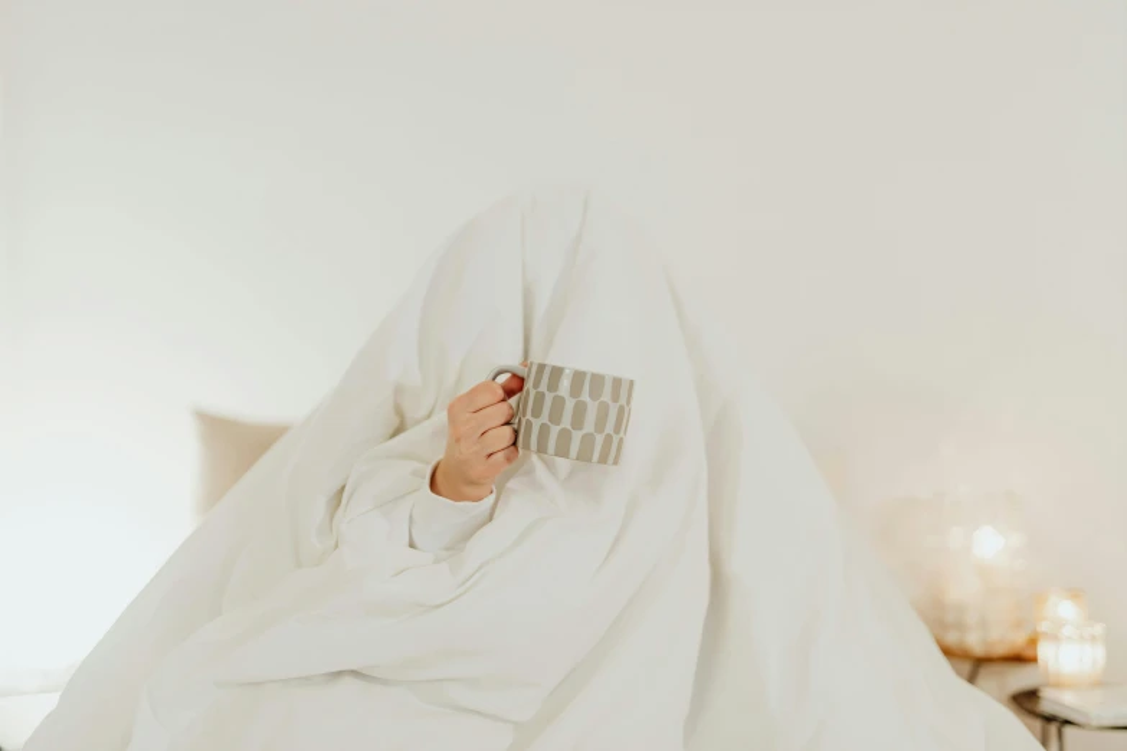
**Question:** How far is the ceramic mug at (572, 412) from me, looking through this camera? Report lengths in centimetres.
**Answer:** Approx. 118 centimetres.

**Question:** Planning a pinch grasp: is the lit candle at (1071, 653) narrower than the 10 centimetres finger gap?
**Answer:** Yes.

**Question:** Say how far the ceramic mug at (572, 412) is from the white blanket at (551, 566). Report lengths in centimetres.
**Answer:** Approx. 13 centimetres.

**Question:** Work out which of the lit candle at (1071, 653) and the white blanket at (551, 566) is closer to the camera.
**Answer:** The white blanket.

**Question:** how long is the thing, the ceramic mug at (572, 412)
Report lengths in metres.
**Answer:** Approx. 0.12 metres.

